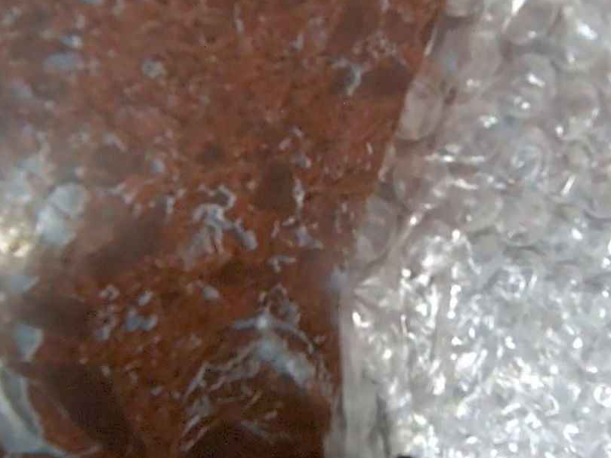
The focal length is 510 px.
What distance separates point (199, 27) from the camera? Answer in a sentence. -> I'd estimate 6.9 cm.
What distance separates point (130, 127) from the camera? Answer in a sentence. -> I'd estimate 7.2 cm.
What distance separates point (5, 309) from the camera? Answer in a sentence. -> I'd estimate 7.7 cm.
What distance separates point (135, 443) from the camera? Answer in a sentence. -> I'd estimate 8.8 cm.
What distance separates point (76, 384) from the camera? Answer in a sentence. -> I'd estimate 8.3 cm.
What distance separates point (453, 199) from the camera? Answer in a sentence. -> I'd estimate 8.5 cm.
